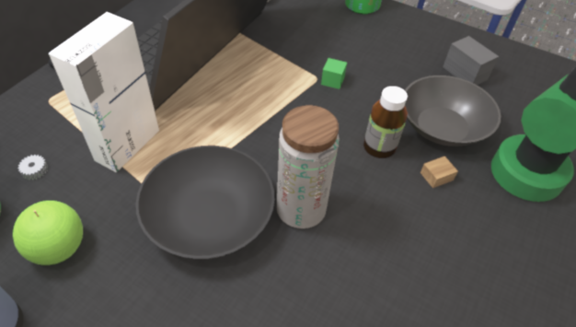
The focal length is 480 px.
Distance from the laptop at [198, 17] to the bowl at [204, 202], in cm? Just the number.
23.2
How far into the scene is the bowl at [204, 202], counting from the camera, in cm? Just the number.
59.2
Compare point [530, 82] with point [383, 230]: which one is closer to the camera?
point [383, 230]
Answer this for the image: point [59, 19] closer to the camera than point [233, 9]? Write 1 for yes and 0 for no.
0
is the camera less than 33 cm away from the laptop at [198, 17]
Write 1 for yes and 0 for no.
0
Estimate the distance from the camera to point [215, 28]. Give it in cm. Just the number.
68.8
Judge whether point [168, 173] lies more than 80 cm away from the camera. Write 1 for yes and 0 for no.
0
